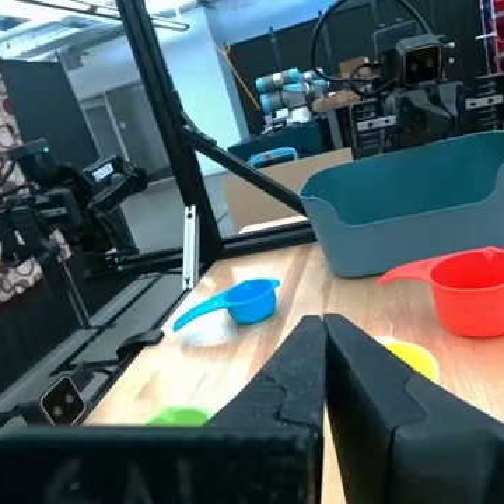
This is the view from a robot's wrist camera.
Distance from the claw tips to the red cup at (483, 305) is estimated at 31.6 centimetres.
